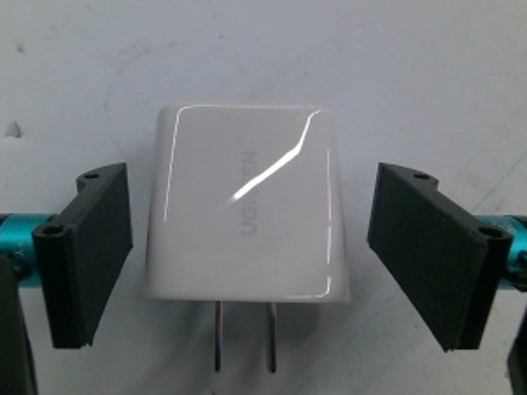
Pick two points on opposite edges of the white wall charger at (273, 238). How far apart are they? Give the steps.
Actual size ≈ 4.3 cm
Edge pixels: (149, 238), (344, 238)
Apparent size = 344 - 149 = 195 px
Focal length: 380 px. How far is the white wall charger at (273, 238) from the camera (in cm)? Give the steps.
Distance = focal length * actual size / apparent size = 380 * 4.3 / 195 = 8.4 cm
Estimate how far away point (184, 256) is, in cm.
8.4
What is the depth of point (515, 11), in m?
0.140
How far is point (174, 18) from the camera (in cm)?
13.8
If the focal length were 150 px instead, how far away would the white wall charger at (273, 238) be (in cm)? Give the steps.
Distance = focal length * actual size / apparent size = 150 * 4.3 / 195 = 3.3 cm
